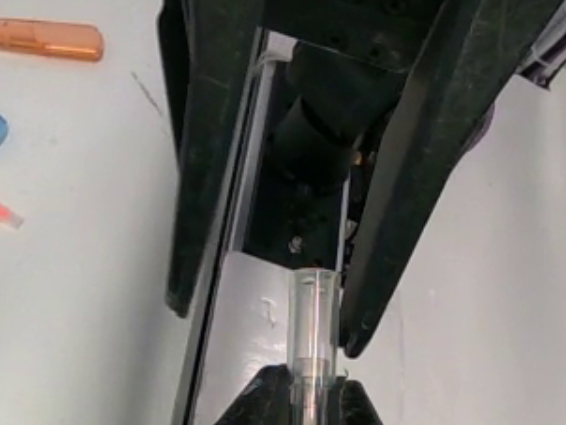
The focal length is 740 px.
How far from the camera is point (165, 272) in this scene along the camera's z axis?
19.47 inches

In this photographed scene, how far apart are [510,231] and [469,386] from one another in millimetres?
179

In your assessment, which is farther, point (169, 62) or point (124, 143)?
point (124, 143)

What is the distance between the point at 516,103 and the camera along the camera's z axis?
78.1 centimetres

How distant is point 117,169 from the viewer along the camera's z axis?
1.726 ft

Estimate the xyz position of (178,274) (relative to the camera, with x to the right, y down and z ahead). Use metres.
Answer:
(-0.019, 0.012, 0.136)

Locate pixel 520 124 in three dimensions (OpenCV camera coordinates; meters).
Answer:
(0.246, -0.091, 0.764)

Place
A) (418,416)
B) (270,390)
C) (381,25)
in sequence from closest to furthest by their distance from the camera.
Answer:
(270,390)
(381,25)
(418,416)

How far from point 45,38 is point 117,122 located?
0.075 meters

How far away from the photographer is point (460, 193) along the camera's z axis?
66.4cm

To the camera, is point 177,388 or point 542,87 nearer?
point 177,388

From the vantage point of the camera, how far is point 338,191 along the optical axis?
22.87 inches

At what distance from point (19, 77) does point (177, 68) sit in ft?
1.307

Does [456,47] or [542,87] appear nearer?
[456,47]

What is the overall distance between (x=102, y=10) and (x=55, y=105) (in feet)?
0.354

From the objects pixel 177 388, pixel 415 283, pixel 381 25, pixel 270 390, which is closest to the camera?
pixel 270 390

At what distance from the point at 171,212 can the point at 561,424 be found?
34.9 cm

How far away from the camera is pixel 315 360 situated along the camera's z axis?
0.138 m

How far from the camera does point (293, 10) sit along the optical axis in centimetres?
17.8

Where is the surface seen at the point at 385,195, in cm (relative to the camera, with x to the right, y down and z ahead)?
(1.9, -0.3, 13.9)

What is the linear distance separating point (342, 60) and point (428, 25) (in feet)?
1.004

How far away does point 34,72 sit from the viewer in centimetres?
54.3

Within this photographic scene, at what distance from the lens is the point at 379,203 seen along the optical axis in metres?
0.142
